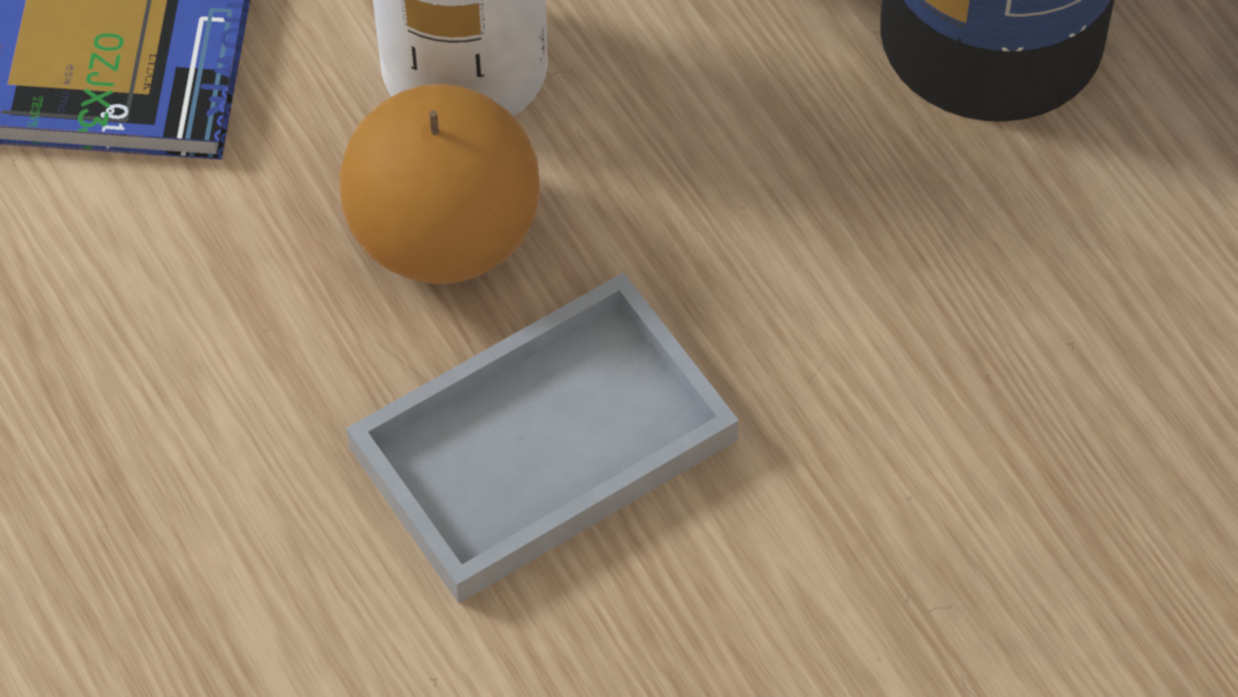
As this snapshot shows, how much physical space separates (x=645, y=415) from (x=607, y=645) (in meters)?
0.08

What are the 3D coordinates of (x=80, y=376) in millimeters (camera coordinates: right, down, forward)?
(-170, 9, 1044)

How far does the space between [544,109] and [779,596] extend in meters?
0.20

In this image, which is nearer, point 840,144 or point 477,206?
point 477,206

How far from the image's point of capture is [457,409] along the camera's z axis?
1.03 meters

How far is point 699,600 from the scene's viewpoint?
39.47 inches

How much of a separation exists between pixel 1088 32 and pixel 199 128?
0.29 m

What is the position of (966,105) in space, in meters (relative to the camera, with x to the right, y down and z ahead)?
(0.115, -0.080, 1.086)

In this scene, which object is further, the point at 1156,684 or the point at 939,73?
the point at 939,73

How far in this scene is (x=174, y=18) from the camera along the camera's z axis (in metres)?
1.10

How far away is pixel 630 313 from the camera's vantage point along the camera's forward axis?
1.05 m

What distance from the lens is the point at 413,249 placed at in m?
1.02

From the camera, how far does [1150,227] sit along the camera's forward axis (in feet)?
3.51

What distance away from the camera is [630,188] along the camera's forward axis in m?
1.08

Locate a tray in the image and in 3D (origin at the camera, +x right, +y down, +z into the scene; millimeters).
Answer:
[541,436], at (-24, 27, 1028)

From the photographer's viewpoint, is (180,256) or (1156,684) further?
(180,256)

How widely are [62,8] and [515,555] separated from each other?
25.6 cm

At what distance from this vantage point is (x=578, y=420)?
1.03 meters
